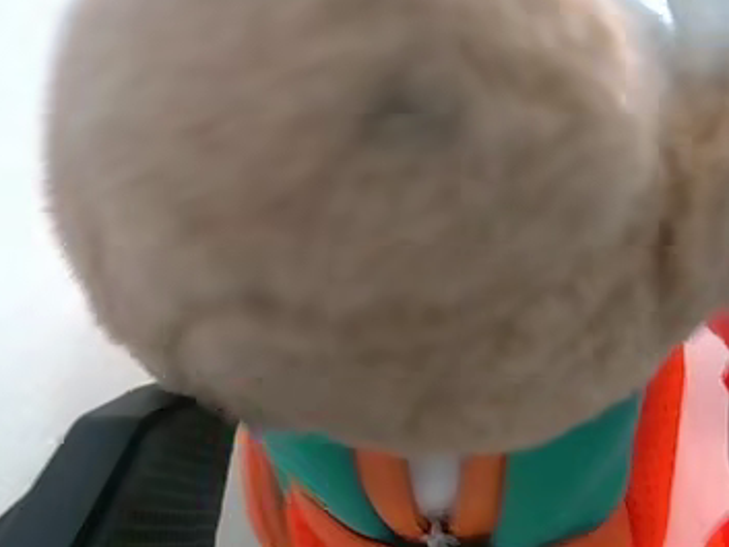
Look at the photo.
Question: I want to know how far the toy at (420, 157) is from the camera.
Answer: 6.3 cm

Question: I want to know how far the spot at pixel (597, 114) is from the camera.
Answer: 6.3 cm

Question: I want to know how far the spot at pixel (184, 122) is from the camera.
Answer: 6.8 cm

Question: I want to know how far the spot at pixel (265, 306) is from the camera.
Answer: 7.1 cm

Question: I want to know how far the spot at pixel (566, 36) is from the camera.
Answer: 6.3 cm

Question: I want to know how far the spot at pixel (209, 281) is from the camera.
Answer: 7.1 cm

